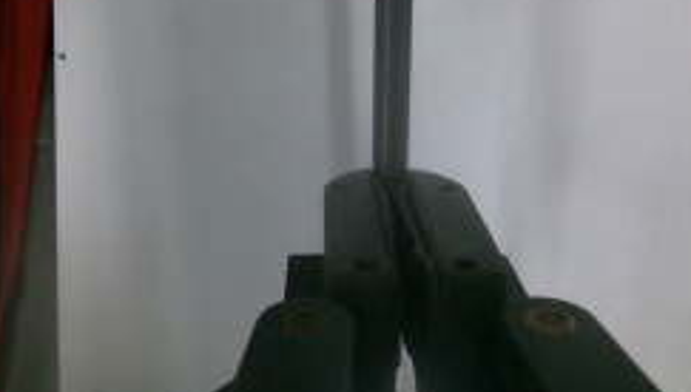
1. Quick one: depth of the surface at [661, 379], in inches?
6.0 inches
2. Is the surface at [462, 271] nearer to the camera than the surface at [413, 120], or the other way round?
the surface at [462, 271]
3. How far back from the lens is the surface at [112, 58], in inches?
6.4 inches
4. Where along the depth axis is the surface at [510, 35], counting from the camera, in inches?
5.9 inches
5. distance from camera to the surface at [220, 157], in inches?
6.4 inches
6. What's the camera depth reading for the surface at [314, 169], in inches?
6.3 inches
